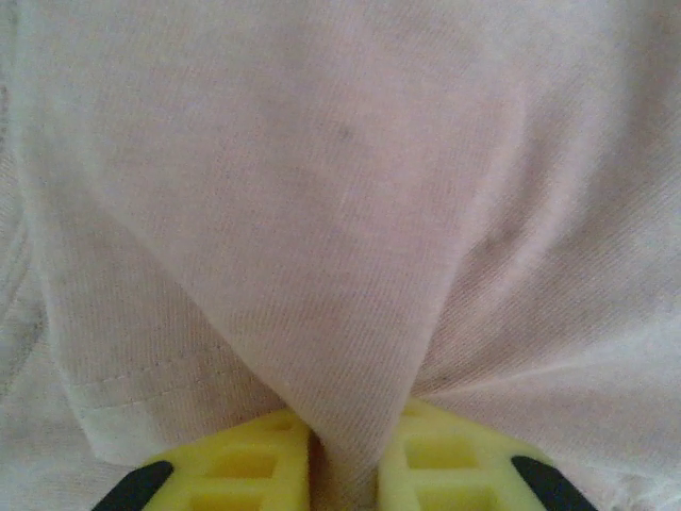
Please tell me the depth of pixel (82, 66) as seen from the camera. Give it in cm. A rough figure will do. Just the number.
=> 7
Pixel (155, 120) to pixel (507, 332), how far in cm? A rough figure will do. Just the number.
=> 8
Depth to pixel (155, 251), please. Give it in cm. A rough figure will do. Just the number.
=> 8
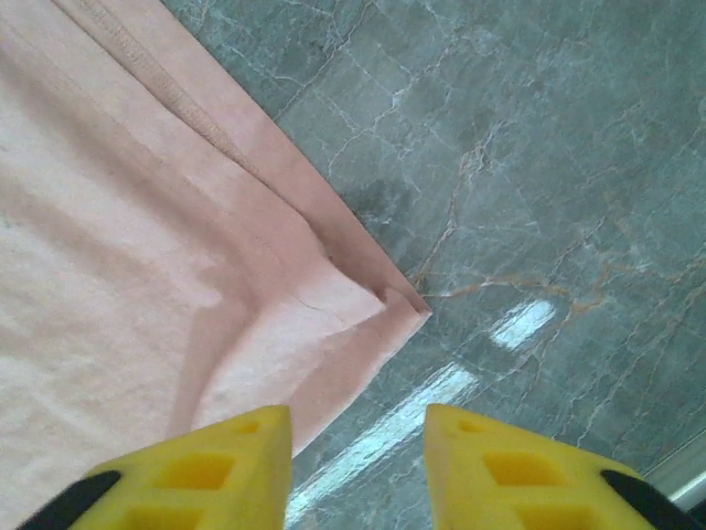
Please tell me the depth of pixel (257, 380) as seen from the camera. Give it in cm. A rough figure will do. Just the number.
=> 19
Pixel (134, 195) to pixel (148, 180), how far in cm? A rough figure will do. Just the number.
=> 1
Depth to pixel (134, 195), please. Give it in cm. A rough figure will do. Just the number.
=> 19
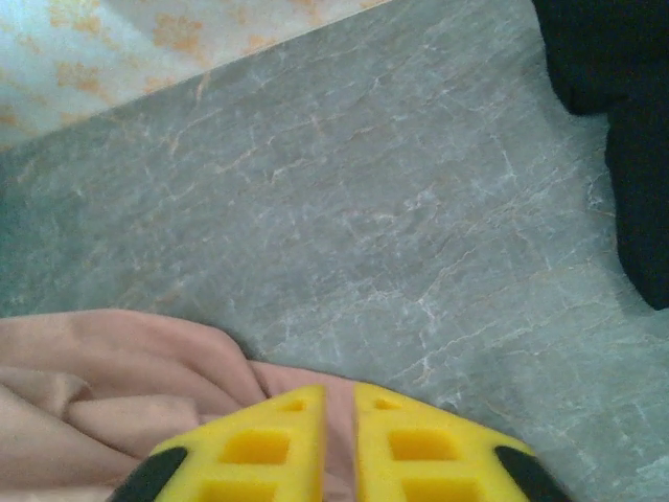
Please tell me the depth of pixel (511, 340) as seen from the camera. Give it in cm. A rough figure will do. Just the number.
=> 29
Pixel (575, 208) to pixel (377, 267), how far in cm? A rough figure will do. Just the number.
=> 15
Depth to pixel (575, 208), please. Give it in cm. A rough figure will do. Just the number.
=> 29
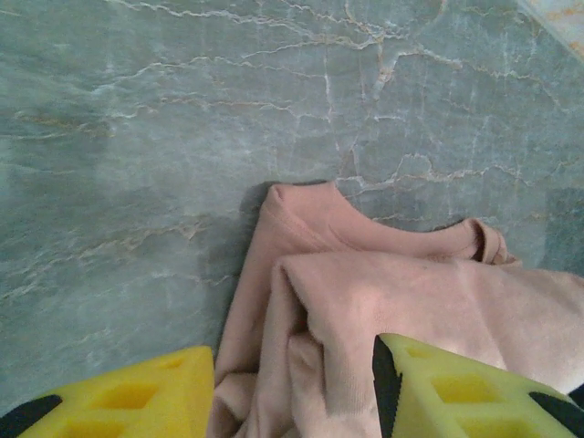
Please tell me the depth of pixel (377, 94) as seen from the camera. Give it in cm. A rough figure will do. Just the number.
=> 20
Pixel (518, 15) to pixel (181, 316), how far in cm? A rough figure will do. Just the number.
=> 29
Depth to pixel (180, 115), please. Give it in cm. A rough figure will do. Just the number.
=> 14
